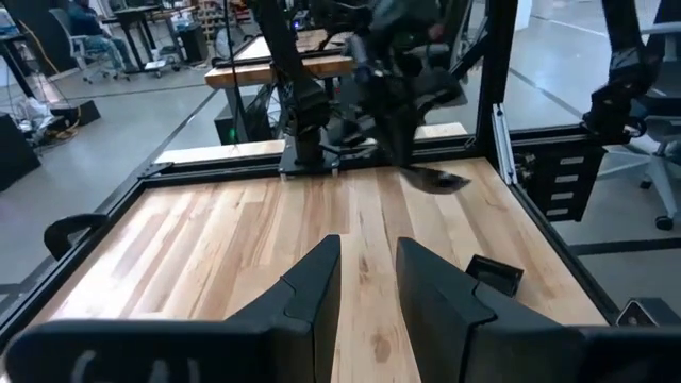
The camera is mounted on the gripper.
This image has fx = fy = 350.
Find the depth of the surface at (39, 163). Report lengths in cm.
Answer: 300.9cm.
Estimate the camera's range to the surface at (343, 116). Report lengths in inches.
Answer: 18.3in.
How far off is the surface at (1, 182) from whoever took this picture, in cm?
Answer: 265.9cm.
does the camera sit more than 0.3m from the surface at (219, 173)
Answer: Yes.
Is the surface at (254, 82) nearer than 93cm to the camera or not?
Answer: No.
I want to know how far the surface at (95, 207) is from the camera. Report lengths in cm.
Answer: 231.3cm.
